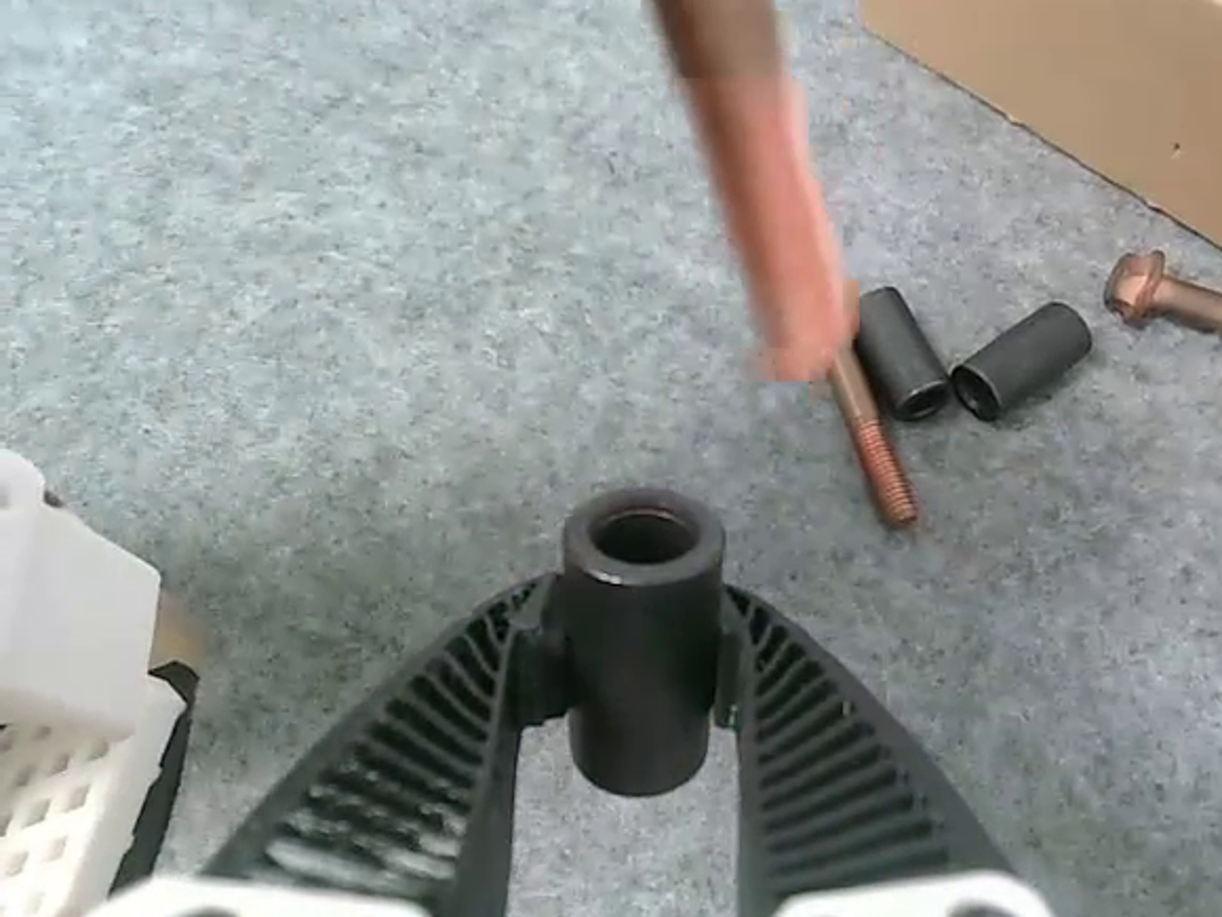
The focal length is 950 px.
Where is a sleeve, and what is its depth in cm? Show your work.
Pixel: (641, 692)
Endpoints: (609, 792), (630, 487)
Apparent span = √((630 − 609)² + (792 − 487)²) = 306 px
Physical span ≈ 4.1 cm
Distance = focal length × physical span ÷ apparent span = 950 × 4.1 ÷ 306 = 12.7 cm
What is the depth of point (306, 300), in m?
0.289
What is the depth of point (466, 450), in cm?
26.3
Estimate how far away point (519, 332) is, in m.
0.279
